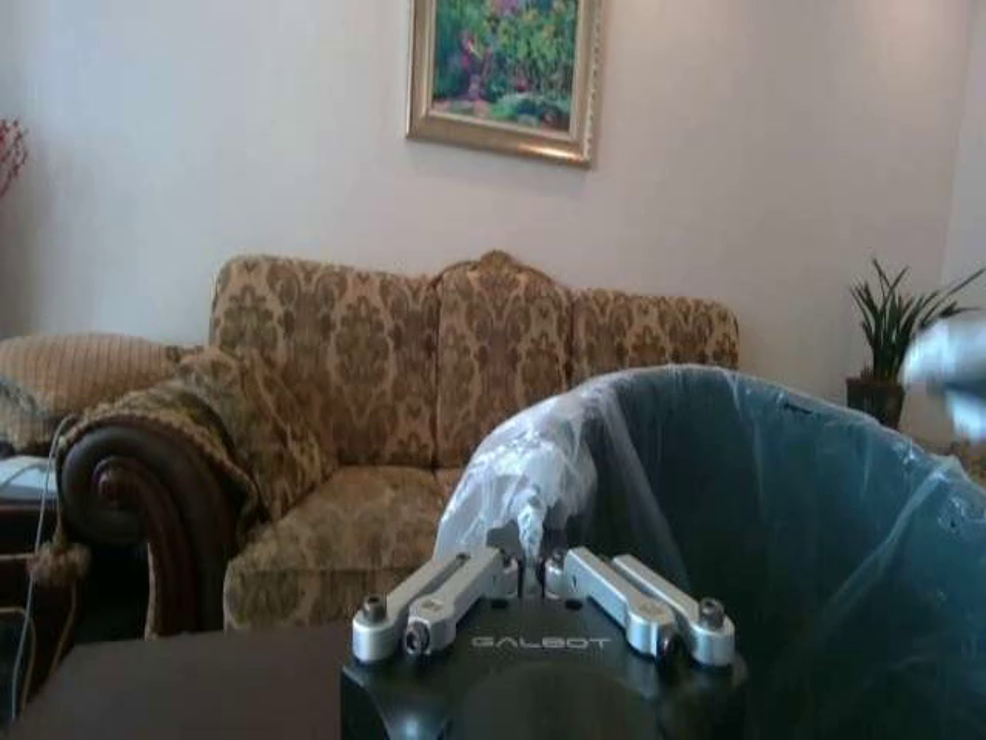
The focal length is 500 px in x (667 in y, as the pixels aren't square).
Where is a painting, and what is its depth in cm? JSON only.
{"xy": [504, 70], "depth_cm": 211.0}
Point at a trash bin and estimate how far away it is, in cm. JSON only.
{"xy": [764, 497], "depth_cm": 27.9}
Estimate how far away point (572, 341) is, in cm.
198.7
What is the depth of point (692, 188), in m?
2.378
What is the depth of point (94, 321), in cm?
181.7
